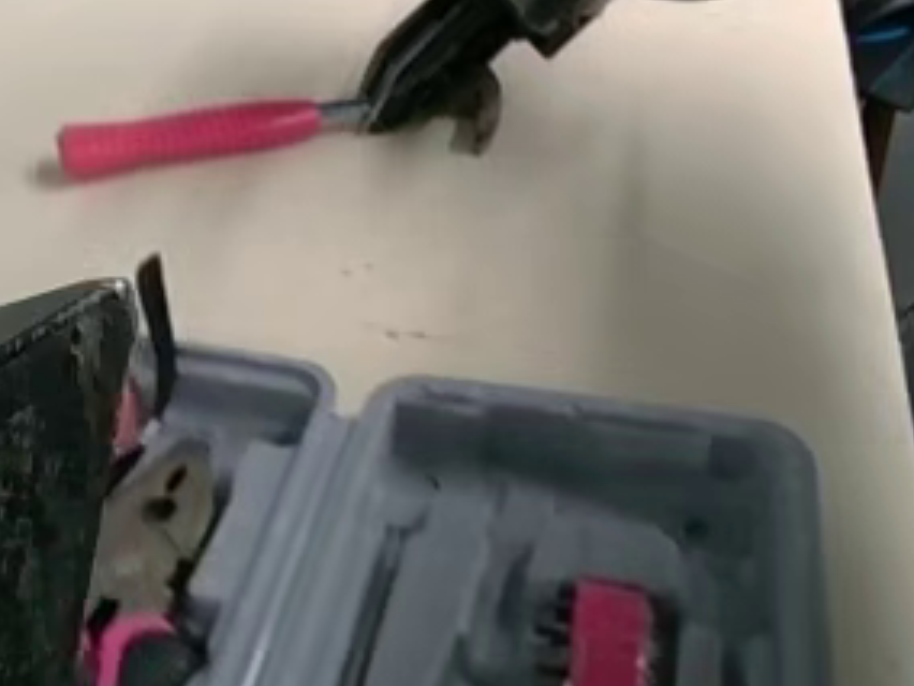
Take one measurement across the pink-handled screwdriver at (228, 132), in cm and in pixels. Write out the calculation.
True size ≈ 11.6 cm
Edge pixels: (58, 155), (365, 115)
Size in the image = sqrt((365 - 58)^2 + (155 - 115)^2) = 310 px
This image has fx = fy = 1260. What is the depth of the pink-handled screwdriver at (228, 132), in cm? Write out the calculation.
Distance = focal length * true size / size in the image = 1260 * 11.6 / 310 = 47.1 cm
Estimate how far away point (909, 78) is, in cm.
95.2
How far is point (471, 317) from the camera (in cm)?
39.8
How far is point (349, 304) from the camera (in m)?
0.40
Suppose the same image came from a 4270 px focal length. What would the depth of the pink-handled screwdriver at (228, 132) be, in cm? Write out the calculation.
Distance = focal length * true size / size in the image = 4270 * 11.6 / 310 = 159.8 cm
